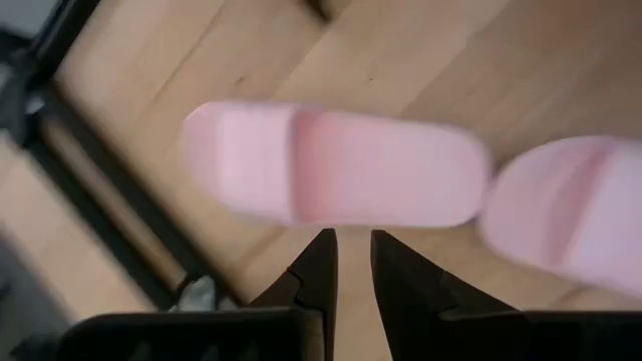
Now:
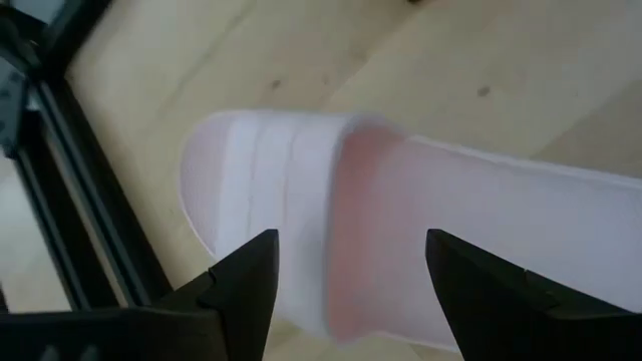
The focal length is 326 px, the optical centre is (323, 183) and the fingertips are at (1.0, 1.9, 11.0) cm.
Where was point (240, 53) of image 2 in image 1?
[212, 58]
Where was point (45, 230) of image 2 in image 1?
[69, 201]
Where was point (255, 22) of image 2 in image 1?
[220, 35]
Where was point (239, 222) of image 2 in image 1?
[237, 181]
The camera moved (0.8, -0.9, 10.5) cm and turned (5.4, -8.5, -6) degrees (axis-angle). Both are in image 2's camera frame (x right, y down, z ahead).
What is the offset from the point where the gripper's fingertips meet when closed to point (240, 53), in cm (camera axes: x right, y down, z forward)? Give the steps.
In image 1: (212, 58)
Lens distortion: small
Without the rotation = (212, 58) rotated by (-5.4, 8.5, 6) degrees = (277, 88)
Shift in x = 277 - 240 = 37 px
Pixels from centre = 277 - 323 = -46 px
Depth = (focal length * move right - pixels from centre * move ahead) / shift = (326 * 0.8 - (-46) * 10.5) / 37 = (260.8 - (-483)) / 37 = 743.8 / 37 = 20.1 cm
Right of the camera = (x - centre x) * depth / focal length = (240 - 323) * 20.1 / 326 = -5.1 cm
Down from the camera = (y - centre y) * depth / focal length = (53 - 183) * 20.1 / 326 = -8.0 cm
Offset = (right, down, depth) - fingertips = (-5.1, -8.0, 20.1) - (1.0, 1.9, 11.0) = (-6.1, -9.9, 9.1) cm
Is that point where the fingertips would close? no
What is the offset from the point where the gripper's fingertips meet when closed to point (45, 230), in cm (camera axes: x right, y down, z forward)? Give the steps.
In image 1: (69, 201)
Lens distortion: small
Without the rotation = (69, 201) rotated by (-5.4, 8.5, 6) degrees = (136, 207)
Shift in x = 136 - 45 = 91 px
Pixels from centre = 136 - 323 = -187 px
Depth = (focal length * move right - pixels from centre * move ahead) / shift = (326 * 0.8 - (-187) * 10.5) / 91 = (260.8 - (-1963.5)) / 91 = 2224.3 / 91 = 24.4 cm
Right of the camera: about -21.1 cm
Down from the camera: about 3.5 cm
Offset = (right, down, depth) - fingertips = (-21.1, 3.5, 24.4) - (1.0, 1.9, 11.0) = (-22.1, 1.6, 13.4) cm
Is that point where the fingertips would close? no
